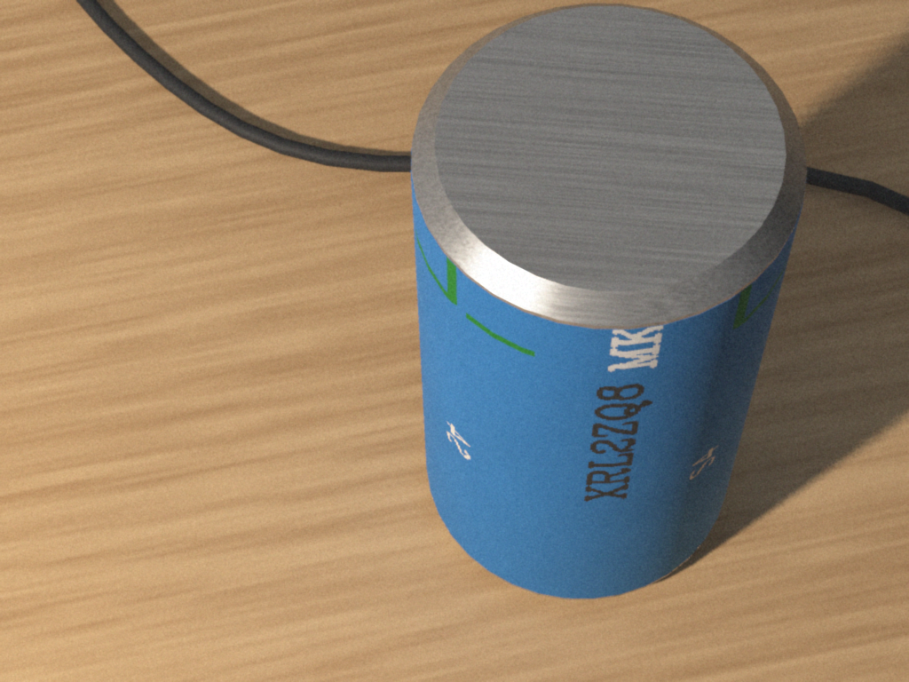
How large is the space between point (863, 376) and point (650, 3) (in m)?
0.117

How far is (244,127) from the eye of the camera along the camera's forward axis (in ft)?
1.507

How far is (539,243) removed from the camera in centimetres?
30.1

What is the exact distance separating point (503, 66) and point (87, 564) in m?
0.156

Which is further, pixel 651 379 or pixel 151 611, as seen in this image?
pixel 151 611

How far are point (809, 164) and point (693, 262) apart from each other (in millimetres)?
168

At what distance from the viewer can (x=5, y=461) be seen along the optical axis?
1.376 feet

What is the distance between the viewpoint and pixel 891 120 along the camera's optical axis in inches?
18.25

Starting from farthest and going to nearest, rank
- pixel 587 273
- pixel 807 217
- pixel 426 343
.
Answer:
1. pixel 807 217
2. pixel 426 343
3. pixel 587 273

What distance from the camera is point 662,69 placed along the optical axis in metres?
0.319

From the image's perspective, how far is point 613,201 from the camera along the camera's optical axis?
0.305 meters

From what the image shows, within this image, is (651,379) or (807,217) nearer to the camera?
(651,379)

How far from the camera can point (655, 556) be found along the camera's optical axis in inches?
15.16

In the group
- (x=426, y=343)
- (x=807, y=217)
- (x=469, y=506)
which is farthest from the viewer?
(x=807, y=217)

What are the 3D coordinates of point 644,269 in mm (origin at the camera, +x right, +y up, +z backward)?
(30, 11, -299)

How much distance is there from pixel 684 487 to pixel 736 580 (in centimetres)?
5.0

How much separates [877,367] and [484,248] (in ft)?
0.519

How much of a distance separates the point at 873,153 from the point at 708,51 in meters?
0.150

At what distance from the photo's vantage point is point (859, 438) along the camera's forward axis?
42.0cm

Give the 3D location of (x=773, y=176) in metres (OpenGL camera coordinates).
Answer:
(0.052, 0.027, -0.308)

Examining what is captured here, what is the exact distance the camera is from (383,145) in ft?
1.514

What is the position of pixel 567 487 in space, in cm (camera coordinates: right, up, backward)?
(2.1, -2.7, -35.0)
